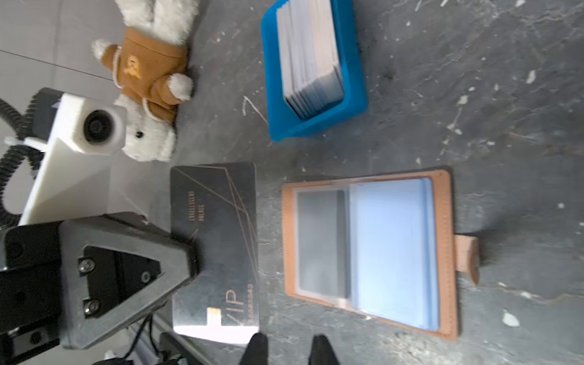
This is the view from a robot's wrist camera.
- Depth of the blue tray at pixel (354,55) from the viewer?
A. 255 mm B. 120 mm
- A
- Depth of the point at (553,106) from the viewer?
A. 173 mm B. 47 mm C. 90 mm
- A
- Depth of the holder at pixel (446,259) from the viewer?
A. 204 mm B. 292 mm C. 417 mm
- A
- Depth of the card at pixel (216,240) from the viewer?
A. 158 mm B. 108 mm C. 74 mm
- A
- Depth of the point at (335,46) from the viewer?
A. 63 mm B. 434 mm C. 120 mm D. 228 mm
- D
- Depth of the point at (143,154) from the viewer?
A. 566 mm B. 316 mm
- A
- At what distance from the camera does the point at (204,276) appear?
A. 308 mm B. 1131 mm C. 590 mm D. 161 mm
- D
